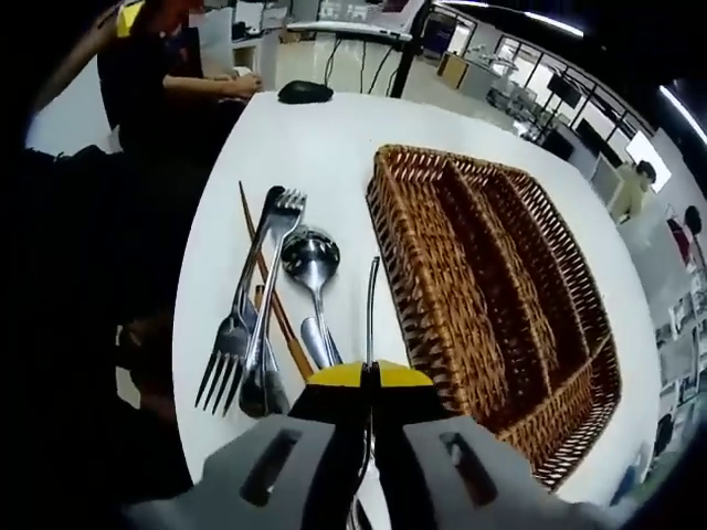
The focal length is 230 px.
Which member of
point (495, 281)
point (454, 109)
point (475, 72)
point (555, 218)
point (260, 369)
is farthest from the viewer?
point (475, 72)

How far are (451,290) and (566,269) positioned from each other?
0.199m

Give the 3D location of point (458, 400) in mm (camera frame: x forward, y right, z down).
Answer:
(104, 51, 79)

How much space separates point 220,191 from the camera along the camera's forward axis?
20.1cm

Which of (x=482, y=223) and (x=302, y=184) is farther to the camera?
(x=302, y=184)

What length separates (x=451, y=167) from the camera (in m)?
0.221

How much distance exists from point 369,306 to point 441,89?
4.296m

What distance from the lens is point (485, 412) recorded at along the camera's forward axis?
136 millimetres

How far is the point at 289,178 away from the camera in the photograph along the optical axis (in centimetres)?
22.7

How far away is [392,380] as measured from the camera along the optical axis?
85 millimetres

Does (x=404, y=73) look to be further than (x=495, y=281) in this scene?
Yes

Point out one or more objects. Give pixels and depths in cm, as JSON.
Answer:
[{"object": "spoon", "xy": [313, 266], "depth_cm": 17.0}, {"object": "white desk", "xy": [320, 144], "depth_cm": 27.0}, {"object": "thin metal utensil", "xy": [371, 303], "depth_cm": 17.0}, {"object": "wicker tray", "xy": [519, 332], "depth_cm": 14.9}]

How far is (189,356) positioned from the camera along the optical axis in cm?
12.1

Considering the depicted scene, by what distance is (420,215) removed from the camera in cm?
22.7

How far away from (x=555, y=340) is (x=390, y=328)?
0.614 ft

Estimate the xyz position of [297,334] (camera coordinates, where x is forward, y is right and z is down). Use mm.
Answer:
(151, -48, 53)

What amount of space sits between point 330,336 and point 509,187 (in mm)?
255

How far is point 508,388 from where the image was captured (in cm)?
14.7
